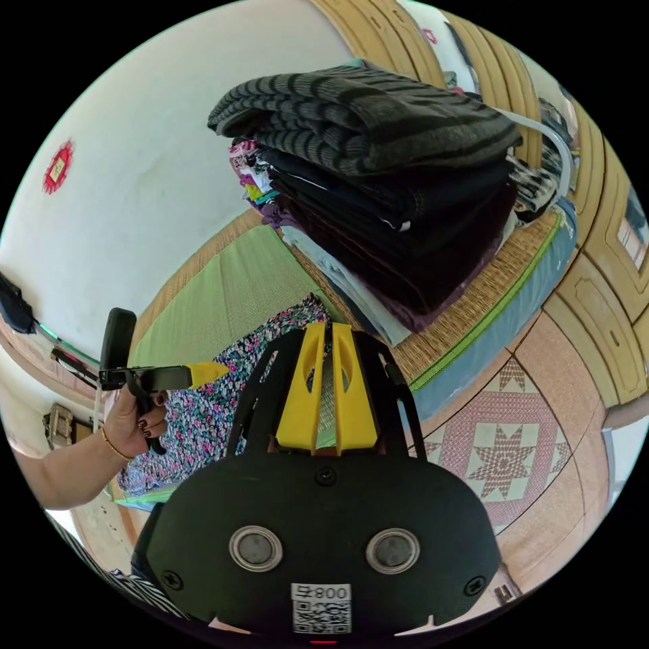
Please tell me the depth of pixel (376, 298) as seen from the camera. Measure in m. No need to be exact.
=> roughly 0.19 metres
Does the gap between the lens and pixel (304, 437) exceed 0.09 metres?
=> no
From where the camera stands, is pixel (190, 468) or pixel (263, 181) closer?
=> pixel (190, 468)
